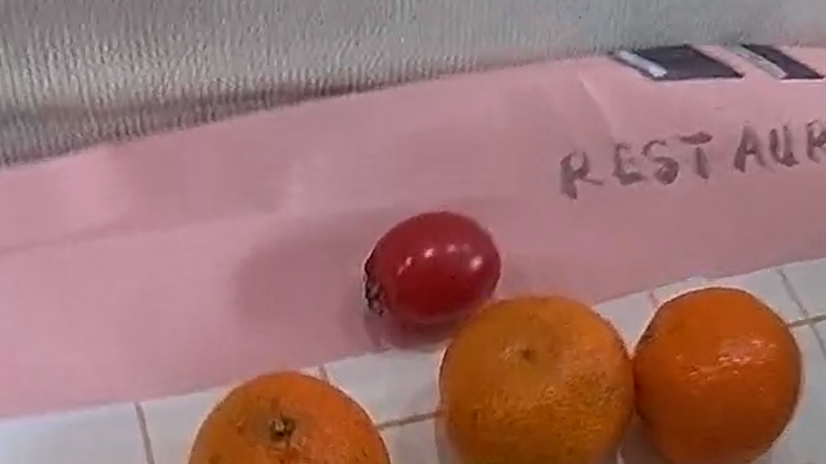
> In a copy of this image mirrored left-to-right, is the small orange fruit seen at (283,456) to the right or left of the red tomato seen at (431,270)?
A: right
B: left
A
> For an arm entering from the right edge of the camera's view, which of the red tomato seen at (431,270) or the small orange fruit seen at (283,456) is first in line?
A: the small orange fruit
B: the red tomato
B
